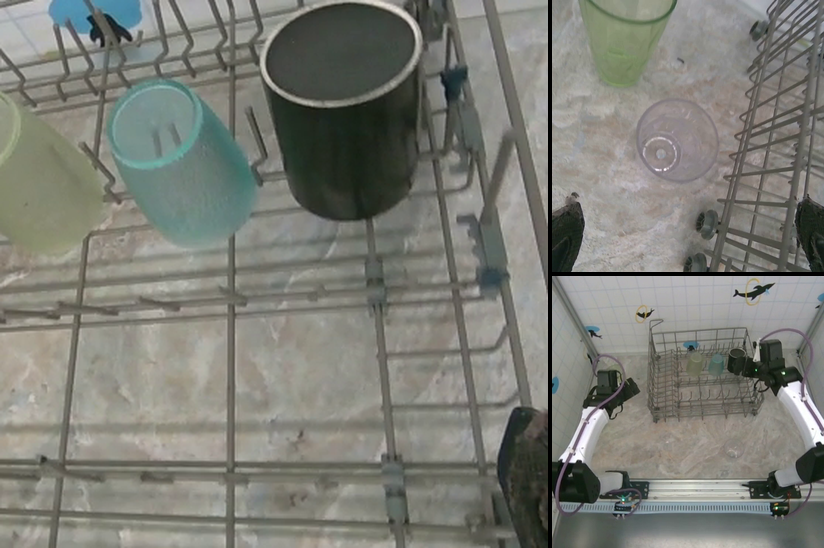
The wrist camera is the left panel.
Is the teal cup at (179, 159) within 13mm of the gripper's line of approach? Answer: No
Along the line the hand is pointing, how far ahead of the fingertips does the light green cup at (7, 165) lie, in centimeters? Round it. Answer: 23cm
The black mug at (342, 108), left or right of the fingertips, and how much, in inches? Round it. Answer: 2in right
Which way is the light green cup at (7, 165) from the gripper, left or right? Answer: Left
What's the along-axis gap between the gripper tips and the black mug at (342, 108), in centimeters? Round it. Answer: 20cm
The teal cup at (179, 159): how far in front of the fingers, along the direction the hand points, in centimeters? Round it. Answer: 22cm
